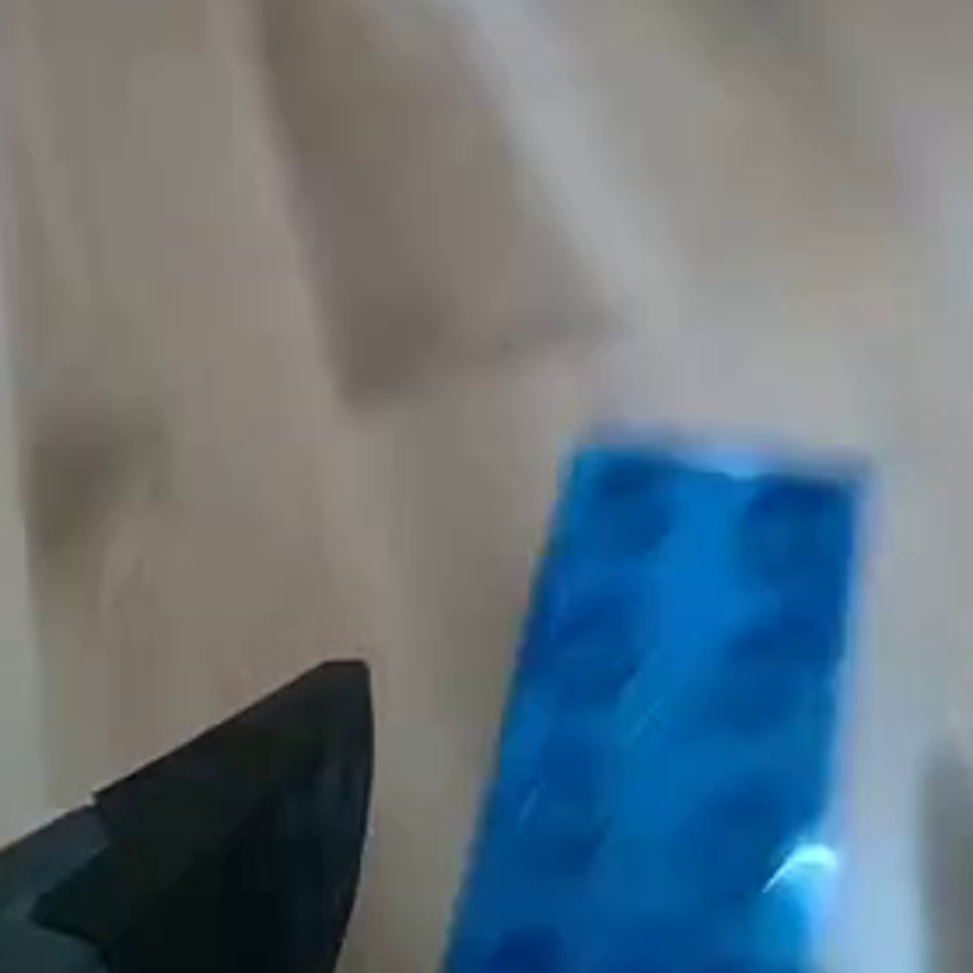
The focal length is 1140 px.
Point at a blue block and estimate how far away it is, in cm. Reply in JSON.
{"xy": [652, 862], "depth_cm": 10.0}
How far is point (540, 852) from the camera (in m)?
0.102
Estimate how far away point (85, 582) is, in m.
0.145
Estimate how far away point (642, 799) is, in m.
0.103
